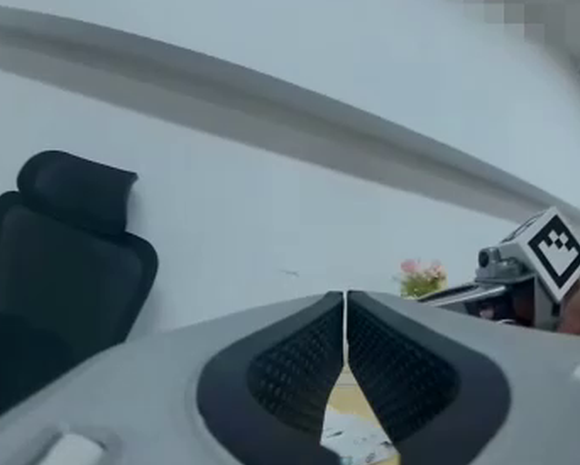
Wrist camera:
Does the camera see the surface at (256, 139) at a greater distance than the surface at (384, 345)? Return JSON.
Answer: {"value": true}
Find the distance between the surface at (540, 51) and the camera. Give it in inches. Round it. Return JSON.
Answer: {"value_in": 38}
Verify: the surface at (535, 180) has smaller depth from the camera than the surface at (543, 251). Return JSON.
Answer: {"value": false}
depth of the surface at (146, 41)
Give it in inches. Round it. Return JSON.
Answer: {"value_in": 22}
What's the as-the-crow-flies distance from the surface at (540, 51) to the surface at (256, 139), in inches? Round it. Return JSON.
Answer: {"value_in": 84}
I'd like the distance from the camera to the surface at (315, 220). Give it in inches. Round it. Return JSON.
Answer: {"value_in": 32}
